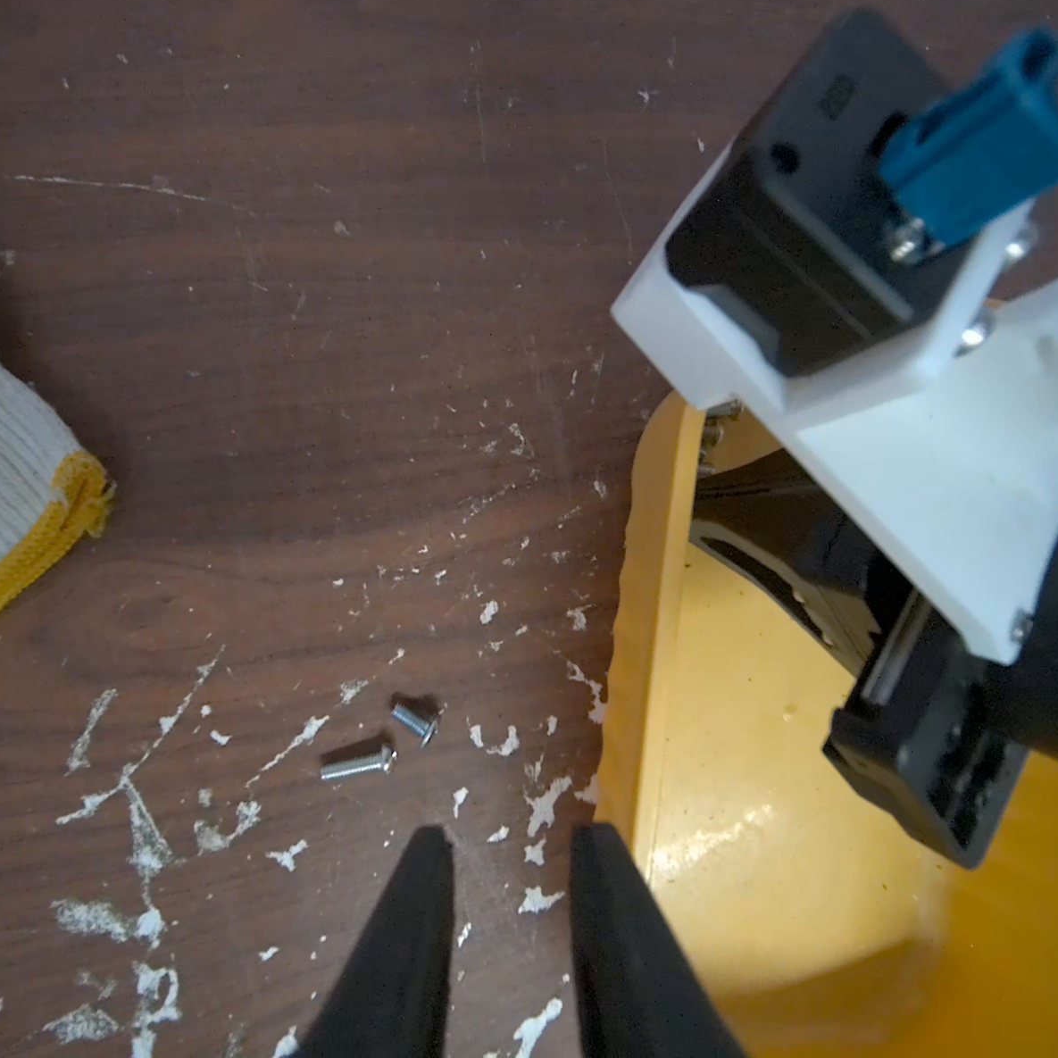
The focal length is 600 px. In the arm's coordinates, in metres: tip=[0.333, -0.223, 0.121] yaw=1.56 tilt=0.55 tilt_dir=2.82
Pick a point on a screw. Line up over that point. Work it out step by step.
Screw: at (375, 762)
Where the gripper would land: (445, 692)
Gap right in the picture: about -0.023 m
Gap up in the picture: about -0.018 m
Picture right, in the arm's axes = (cos(yaw), sin(yaw)) = (cos(1.56), sin(1.56)) = (0.011, 1.000)
Picture up, in the arm's axes = (-sin(yaw), cos(yaw)) = (-1.000, 0.011)
Move = gap right * picture right + gap up * picture up = -0.023 * (0.011, 1.000) + (-0.018) * (-1.000, 0.011) = (0.018, -0.023) m
Target = tip + move = (0.333, -0.223) + (0.018, -0.023) = (0.351, -0.246) m
Length of the move = sqrt(0.018^2 + (-0.023)^2) = 0.029 m
Lined up already (within 0.02 m)? 0.029 >= 0.02, so no
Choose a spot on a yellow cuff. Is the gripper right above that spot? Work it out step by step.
Yellow cuff: at (77, 512)
Where the gripper would land: (445, 692)
Gap right in the picture: about -0.108 m
Gap up in the picture: about 0.056 m
Picture right, in the arm's axes = (cos(yaw), sin(yaw)) = (cos(1.56), sin(1.56)) = (0.011, 1.000)
Picture up, in the arm's axes = (-sin(yaw), cos(yaw)) = (-1.000, 0.011)
Move = gap right * picture right + gap up * picture up = -0.108 * (0.011, 1.000) + 0.056 * (-1.000, 0.011) = (-0.057, -0.107) m
Target = tip + move = (0.333, -0.223) + (-0.057, -0.107) = (0.276, -0.330) m
Length of the move = sqrt((-0.057)^2 + (-0.107)^2) = 0.121 m
Lined up (within 0.02 m)? 0.121 >= 0.02, so no
